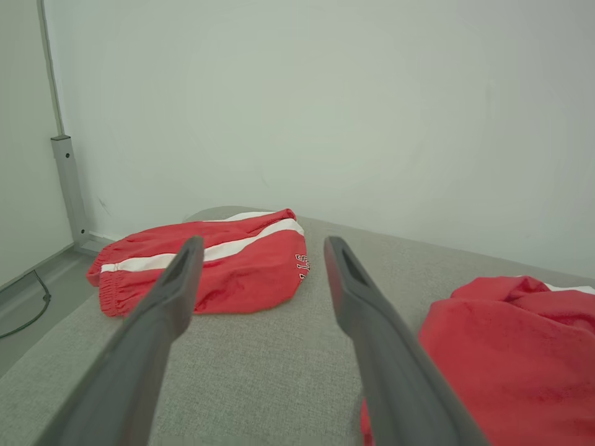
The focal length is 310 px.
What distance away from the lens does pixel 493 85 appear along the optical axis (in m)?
0.533

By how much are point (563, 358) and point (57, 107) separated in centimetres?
92.7

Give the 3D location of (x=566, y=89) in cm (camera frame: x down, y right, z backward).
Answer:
(-21.9, 44.0, -52.0)

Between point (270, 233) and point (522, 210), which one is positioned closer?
point (270, 233)

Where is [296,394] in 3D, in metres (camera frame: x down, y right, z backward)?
(0.130, -0.001, -0.233)

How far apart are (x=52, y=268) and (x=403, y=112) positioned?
0.945 metres

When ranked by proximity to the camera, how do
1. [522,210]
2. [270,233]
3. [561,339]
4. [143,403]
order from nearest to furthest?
[143,403], [561,339], [270,233], [522,210]

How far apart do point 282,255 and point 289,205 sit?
1.203 feet

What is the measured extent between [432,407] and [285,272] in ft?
0.816

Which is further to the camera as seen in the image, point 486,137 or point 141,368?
point 486,137

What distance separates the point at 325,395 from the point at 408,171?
481 millimetres

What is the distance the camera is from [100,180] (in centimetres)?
73.5

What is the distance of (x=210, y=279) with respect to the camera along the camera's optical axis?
0.926 ft

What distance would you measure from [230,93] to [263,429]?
57.4 cm

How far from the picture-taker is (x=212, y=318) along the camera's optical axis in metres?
0.281

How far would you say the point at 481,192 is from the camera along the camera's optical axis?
60.8cm

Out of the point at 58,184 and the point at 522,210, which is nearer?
the point at 522,210

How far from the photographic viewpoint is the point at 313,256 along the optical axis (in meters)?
0.393

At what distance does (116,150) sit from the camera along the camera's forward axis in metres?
0.691

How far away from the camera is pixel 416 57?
531 millimetres

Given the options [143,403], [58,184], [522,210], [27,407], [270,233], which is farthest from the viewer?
[58,184]

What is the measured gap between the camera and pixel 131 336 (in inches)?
2.51

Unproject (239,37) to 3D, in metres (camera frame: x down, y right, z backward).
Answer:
(-0.353, -0.109, -0.552)
